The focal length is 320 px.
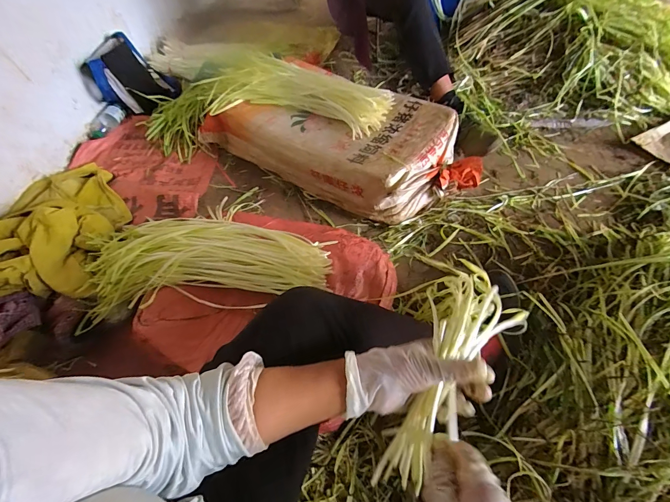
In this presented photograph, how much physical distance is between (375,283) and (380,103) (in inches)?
18.73

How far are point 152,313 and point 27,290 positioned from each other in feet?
1.229

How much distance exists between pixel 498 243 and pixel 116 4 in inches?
68.01

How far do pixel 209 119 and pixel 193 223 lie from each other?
1.412 ft

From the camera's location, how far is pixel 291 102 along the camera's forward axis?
3.084 feet

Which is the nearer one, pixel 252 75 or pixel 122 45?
pixel 252 75

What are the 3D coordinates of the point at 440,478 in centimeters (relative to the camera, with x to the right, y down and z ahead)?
(8.9, 19.4, 27.6)

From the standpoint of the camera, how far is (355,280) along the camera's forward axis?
65.2 cm

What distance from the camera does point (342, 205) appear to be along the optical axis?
0.879m

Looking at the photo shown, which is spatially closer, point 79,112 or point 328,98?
point 328,98

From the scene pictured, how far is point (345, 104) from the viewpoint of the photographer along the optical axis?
2.918 ft

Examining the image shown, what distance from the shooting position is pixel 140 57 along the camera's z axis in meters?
1.302

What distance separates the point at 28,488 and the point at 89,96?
1410 mm

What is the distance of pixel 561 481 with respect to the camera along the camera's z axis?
0.416 meters

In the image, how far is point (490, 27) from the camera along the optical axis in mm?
1004

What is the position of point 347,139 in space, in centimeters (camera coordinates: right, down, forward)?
(3.3, -29.1, 84.5)

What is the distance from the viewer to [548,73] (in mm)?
990

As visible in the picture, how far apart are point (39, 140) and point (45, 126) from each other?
0.060m

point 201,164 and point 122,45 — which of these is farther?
point 122,45

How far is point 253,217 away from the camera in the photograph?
0.764m

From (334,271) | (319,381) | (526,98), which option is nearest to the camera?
(319,381)

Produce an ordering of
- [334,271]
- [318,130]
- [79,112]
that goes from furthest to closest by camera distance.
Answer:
[79,112] → [318,130] → [334,271]

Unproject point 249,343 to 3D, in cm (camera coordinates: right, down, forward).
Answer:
(-10.4, 11.2, 39.4)
